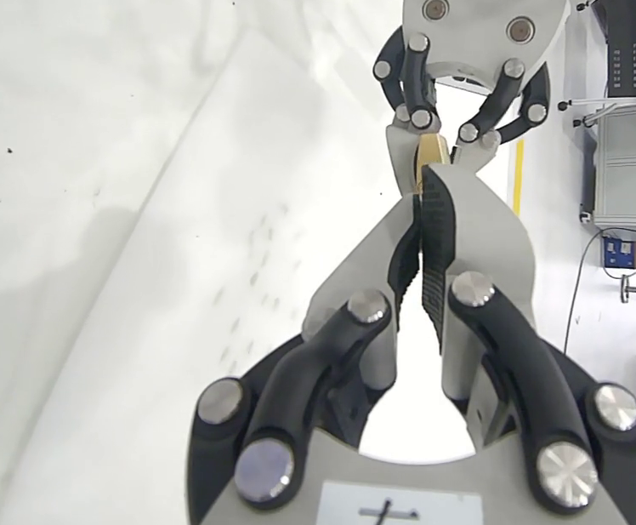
1. How much distance lies between the point at x=281, y=300 and the point at x=406, y=459, point to point? Measure in millimetres.
211
2. How far does the point at x=96, y=191 lie from the point of view of this shot? Measure in millimetres.
217
3. Judging by depth only, is the point at x=406, y=459 nearer to the viewer than the point at x=227, y=256? Return a boolean.
false
4. What depth does the camera see the point at x=558, y=335 at? Measure in millimetres.
2465
5. how far between the point at x=201, y=357 and the point at x=227, y=256
Measure in millimetres.
59
